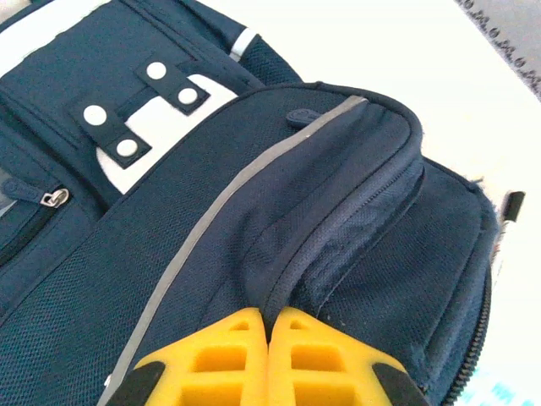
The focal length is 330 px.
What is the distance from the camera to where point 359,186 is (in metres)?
0.106

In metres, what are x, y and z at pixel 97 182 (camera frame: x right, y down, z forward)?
(-0.119, -0.017, 0.236)

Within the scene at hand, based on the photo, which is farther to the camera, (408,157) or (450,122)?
(450,122)

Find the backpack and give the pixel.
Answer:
(254,211)

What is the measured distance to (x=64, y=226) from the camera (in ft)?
0.748

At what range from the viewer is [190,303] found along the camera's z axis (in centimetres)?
12.3

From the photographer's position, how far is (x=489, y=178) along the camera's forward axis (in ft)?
1.285

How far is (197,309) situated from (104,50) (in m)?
0.232

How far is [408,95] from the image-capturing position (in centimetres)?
39.7

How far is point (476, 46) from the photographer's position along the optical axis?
1.443ft

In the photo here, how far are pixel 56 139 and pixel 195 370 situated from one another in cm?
23.0

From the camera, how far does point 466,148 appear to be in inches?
15.57

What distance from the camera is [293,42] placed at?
383 millimetres

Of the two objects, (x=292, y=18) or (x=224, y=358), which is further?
(x=292, y=18)

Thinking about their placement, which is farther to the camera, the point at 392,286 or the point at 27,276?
the point at 27,276

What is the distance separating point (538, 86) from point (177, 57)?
504 millimetres

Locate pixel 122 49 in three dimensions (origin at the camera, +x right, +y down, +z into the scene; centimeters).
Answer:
(-11.2, -12.3, 25.9)
